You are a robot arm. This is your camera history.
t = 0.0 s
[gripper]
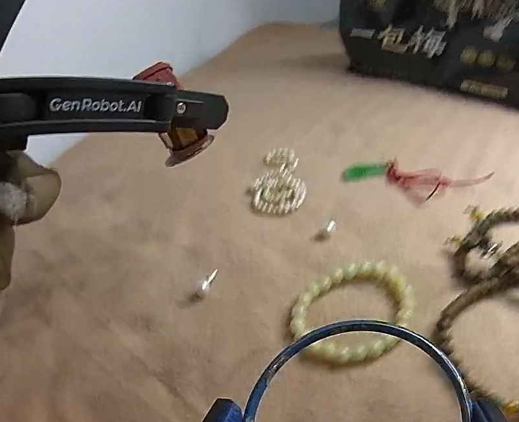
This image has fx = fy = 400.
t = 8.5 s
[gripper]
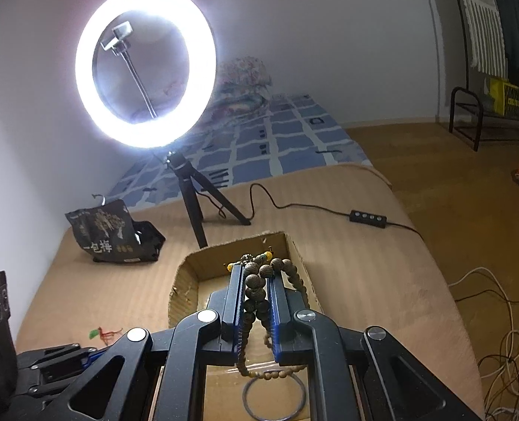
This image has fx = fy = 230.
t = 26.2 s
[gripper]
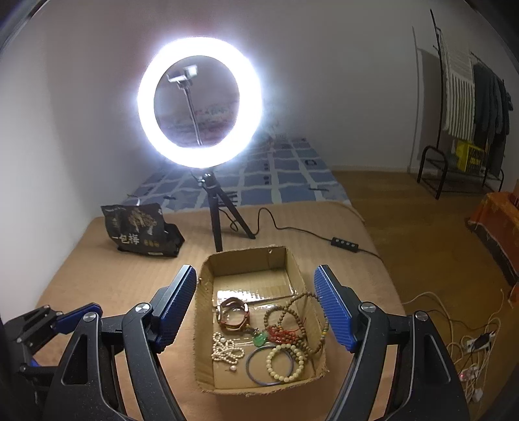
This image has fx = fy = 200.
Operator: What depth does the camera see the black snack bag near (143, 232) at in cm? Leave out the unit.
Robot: 45.3
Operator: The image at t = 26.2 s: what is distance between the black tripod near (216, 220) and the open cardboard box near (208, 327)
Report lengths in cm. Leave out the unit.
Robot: 22.6
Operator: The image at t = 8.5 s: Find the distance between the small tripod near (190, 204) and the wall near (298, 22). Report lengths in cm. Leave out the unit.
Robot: 141.2
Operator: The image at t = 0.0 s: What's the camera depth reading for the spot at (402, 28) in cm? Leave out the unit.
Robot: 38.6
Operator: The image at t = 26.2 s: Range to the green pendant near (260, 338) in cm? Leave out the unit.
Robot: 27.5
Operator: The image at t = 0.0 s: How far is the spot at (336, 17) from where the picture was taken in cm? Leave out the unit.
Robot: 84.5
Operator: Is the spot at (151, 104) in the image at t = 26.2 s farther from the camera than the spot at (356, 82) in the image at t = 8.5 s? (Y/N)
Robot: N
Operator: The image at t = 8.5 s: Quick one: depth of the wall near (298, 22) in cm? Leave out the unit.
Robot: 106.3
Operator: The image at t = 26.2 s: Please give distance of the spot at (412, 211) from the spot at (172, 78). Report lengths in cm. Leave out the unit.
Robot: 147.6
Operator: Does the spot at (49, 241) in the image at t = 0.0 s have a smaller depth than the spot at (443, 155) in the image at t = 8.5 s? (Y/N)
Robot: Y
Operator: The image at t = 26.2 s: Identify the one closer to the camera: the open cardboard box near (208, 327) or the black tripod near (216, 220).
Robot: open cardboard box
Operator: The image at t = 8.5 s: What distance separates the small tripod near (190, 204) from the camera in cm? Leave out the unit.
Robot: 37.2
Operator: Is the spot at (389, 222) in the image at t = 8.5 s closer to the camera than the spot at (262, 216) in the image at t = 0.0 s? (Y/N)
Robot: N
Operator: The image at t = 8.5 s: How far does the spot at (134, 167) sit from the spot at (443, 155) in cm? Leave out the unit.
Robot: 175.9
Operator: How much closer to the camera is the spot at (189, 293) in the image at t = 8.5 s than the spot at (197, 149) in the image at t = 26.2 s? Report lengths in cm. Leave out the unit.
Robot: 5.1
